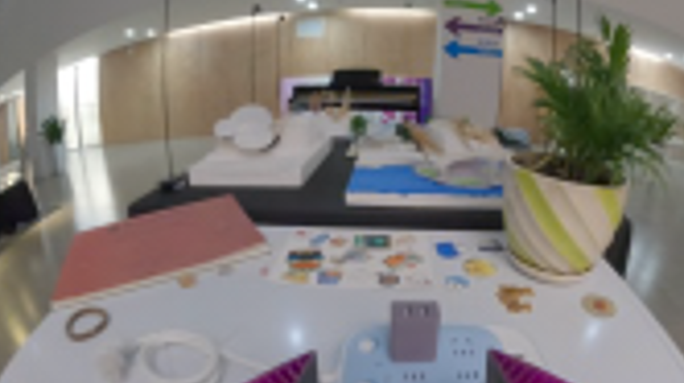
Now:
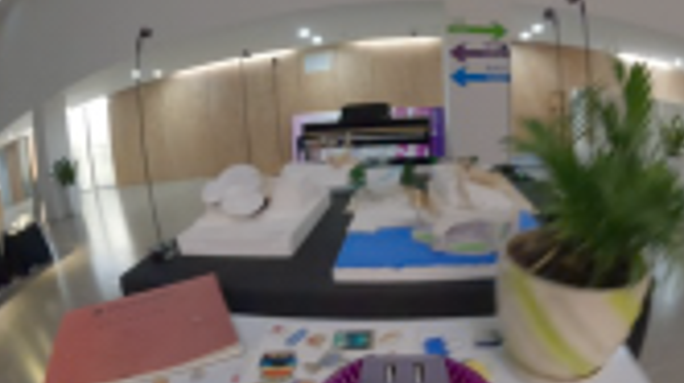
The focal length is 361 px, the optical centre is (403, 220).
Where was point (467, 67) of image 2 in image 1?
[460, 40]
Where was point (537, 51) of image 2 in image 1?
[529, 31]
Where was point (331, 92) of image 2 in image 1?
[323, 58]
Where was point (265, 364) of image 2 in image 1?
[293, 259]
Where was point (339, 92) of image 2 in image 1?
[331, 58]
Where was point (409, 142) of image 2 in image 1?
[398, 108]
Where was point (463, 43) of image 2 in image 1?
[458, 17]
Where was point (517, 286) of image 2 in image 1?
[521, 179]
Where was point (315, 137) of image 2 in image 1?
[305, 100]
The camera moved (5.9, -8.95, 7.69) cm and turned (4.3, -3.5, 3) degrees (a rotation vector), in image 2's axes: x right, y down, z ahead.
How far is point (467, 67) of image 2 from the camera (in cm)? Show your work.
In image 1: (460, 40)
Lens distortion: too large to triangulate
Estimated depth ≈ 321.4 cm
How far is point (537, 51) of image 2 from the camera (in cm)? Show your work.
In image 1: (529, 31)
Lens distortion: too large to triangulate
Estimated depth ≈ 494.1 cm
